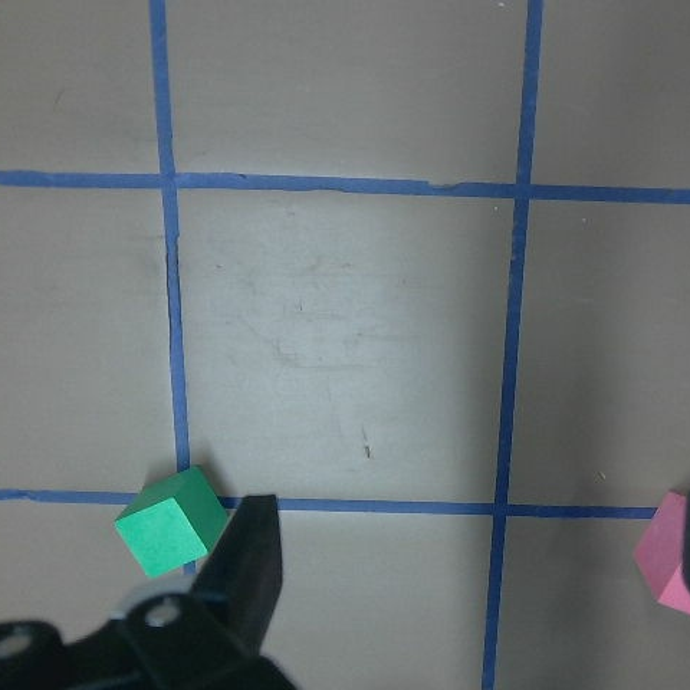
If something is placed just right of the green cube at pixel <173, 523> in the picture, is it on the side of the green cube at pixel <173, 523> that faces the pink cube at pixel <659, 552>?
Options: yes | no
yes
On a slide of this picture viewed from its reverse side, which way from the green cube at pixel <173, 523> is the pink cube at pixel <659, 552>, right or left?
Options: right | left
left
